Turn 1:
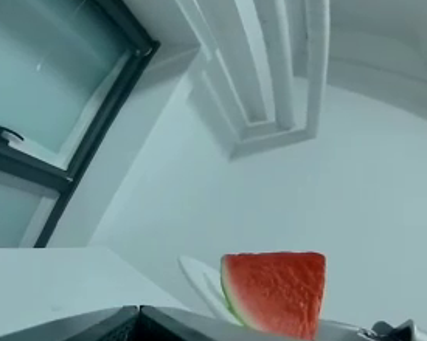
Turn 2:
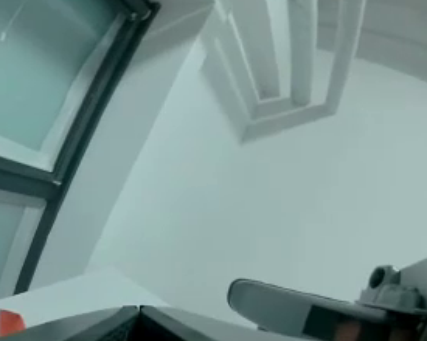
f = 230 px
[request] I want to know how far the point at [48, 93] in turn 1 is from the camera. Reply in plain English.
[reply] Close to 2.7 feet.
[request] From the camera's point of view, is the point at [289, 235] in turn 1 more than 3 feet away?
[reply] Yes.
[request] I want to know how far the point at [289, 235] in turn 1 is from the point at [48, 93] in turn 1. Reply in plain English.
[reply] About 5.3 feet, straight-line.
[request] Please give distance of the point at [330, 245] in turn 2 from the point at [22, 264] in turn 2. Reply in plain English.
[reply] Approximately 5.3 feet.
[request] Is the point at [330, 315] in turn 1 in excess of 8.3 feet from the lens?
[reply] No.
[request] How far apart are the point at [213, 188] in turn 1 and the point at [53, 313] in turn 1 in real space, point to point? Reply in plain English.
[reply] 5.1 feet or so.
